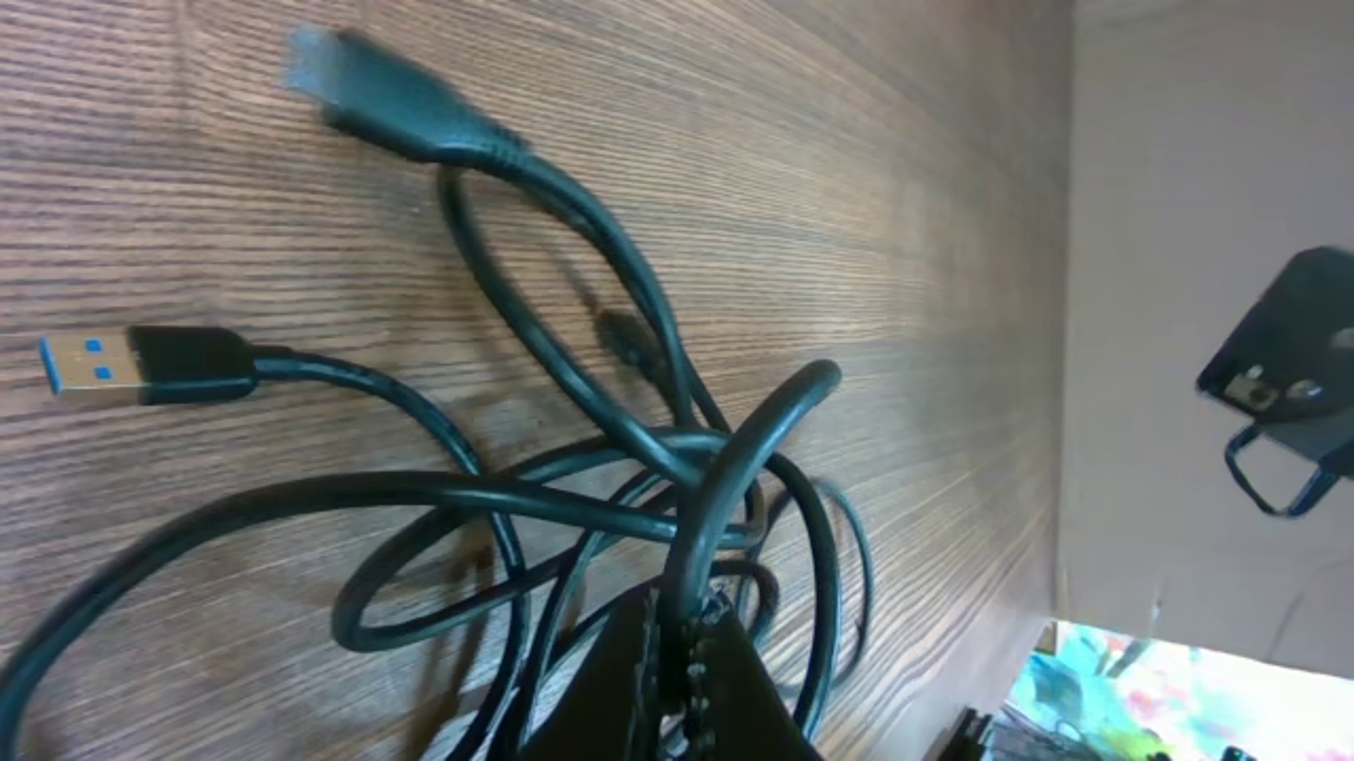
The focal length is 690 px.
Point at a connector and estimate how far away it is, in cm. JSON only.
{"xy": [153, 362], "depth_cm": 12.9}
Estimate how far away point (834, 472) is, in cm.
37.1
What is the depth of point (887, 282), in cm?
41.6
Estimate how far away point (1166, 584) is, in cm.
82.2
